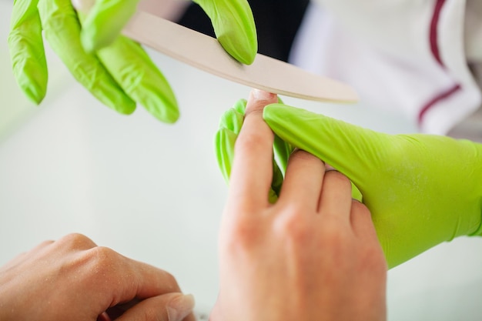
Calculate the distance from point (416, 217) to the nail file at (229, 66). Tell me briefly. Straight line: 13.3 cm.
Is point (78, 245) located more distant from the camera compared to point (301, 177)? Yep.
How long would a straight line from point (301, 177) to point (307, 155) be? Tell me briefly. Roughly 2.0 cm.
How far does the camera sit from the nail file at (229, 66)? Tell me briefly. Looks like 38.7 cm.
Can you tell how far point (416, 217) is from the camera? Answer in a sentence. Point (416, 217) sits about 40.1 cm away.
